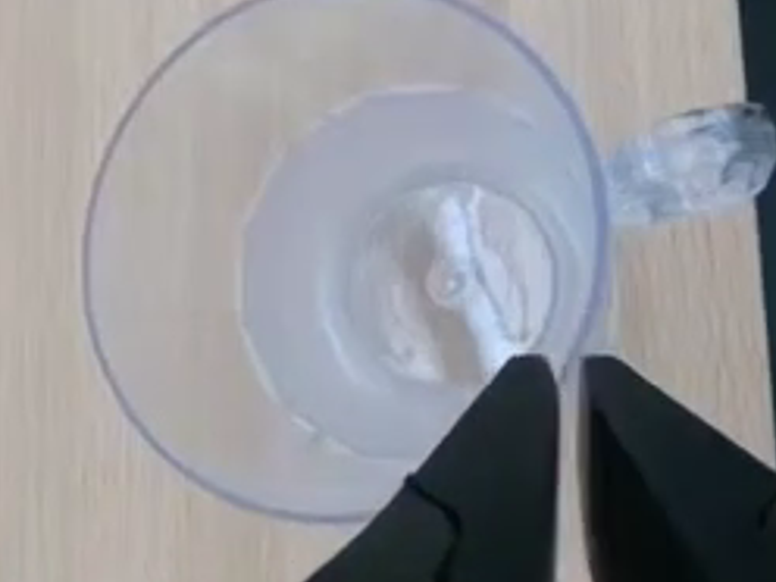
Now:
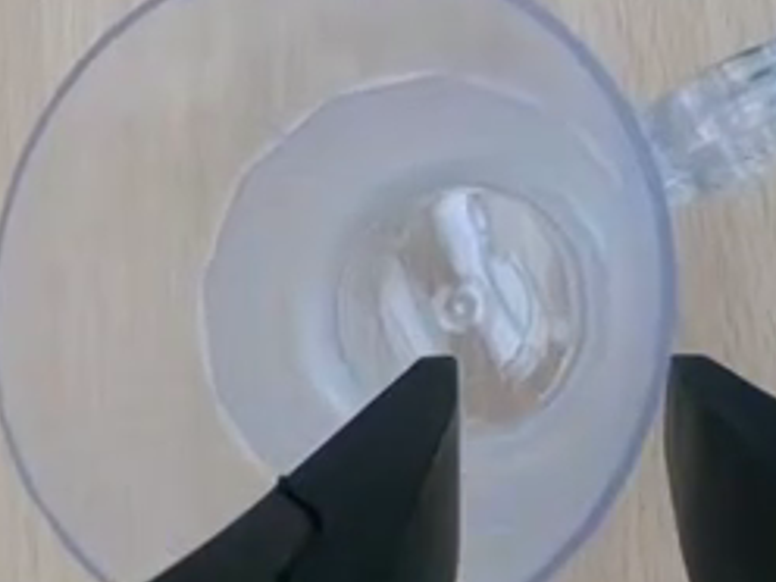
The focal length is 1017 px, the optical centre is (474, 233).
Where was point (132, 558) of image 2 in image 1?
[125, 507]
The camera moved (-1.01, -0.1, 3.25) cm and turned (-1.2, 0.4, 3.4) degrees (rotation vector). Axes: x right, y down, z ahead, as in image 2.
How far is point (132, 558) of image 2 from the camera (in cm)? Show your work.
Match in image 1: (125, 507)
Lens distortion: small
With the camera's turn undone = (125, 507) rotated by (1.2, -0.4, -3.4) degrees = (135, 505)
Parallax in y = 505 − 558 = -53 px
Pixels from centre = 505 − 233 = 272 px
Depth = (focal length × move down − pixels from centre × move ahead) / parallax = (1017 × (-0.1) − 272 × 3.25) / (-53) = (-101.7 − 884) / (-53) = -985.7 / (-53) = 18.6 cm
